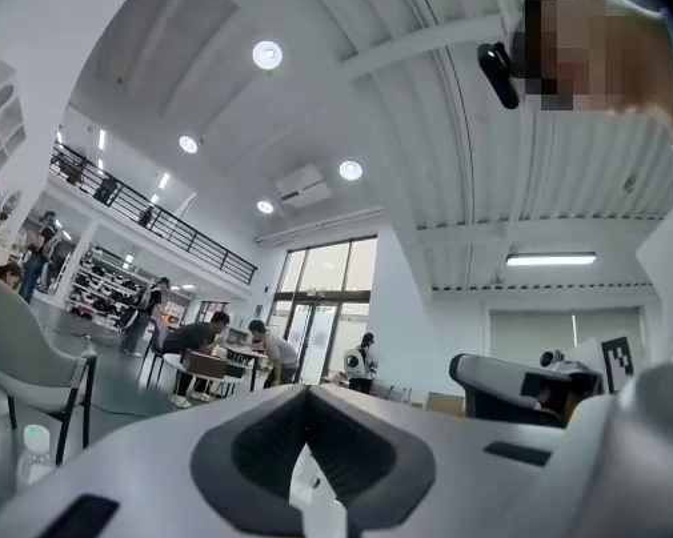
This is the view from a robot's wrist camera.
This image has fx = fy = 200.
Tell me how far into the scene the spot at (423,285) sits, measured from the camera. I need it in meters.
It's 3.424 m away.
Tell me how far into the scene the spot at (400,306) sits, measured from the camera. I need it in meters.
It's 4.129 m away.
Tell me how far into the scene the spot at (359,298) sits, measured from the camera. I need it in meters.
It's 4.909 m away.
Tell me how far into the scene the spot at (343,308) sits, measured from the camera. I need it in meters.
It's 5.005 m away.
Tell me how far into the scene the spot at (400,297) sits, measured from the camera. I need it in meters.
It's 4.221 m away.
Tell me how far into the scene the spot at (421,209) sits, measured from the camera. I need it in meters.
It's 2.211 m away.
